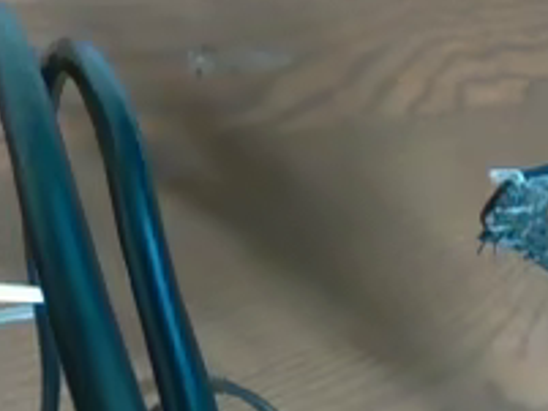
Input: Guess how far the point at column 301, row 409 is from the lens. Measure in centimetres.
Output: The camera is 42.7 centimetres from the point at column 301, row 409.
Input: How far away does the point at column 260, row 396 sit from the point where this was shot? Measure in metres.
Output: Somewhere near 0.412 metres.
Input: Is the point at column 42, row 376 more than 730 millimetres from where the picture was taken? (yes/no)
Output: no
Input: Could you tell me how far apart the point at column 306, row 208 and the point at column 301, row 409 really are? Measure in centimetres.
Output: My estimate is 11.9 centimetres.
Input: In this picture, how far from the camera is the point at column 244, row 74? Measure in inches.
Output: Roughly 19.8 inches from the viewpoint.
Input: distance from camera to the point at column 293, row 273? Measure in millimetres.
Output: I'd say 464 millimetres.
